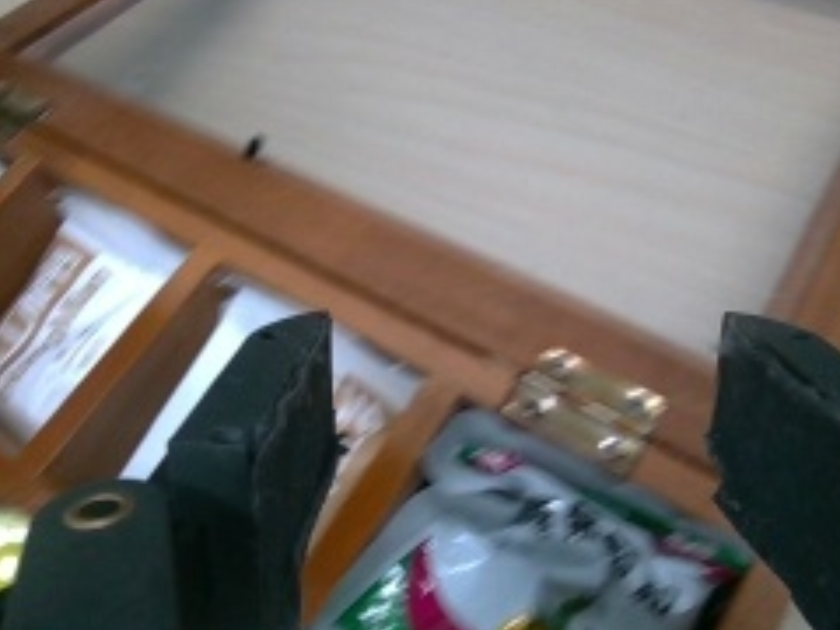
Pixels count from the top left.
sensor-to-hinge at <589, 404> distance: 13.4 centimeters
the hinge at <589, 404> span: 2.5 centimeters
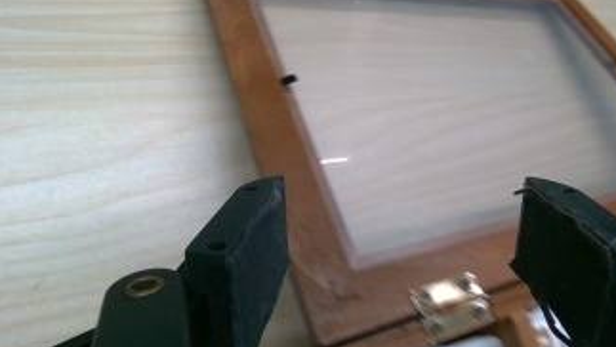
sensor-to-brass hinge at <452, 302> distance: 12.6 centimeters
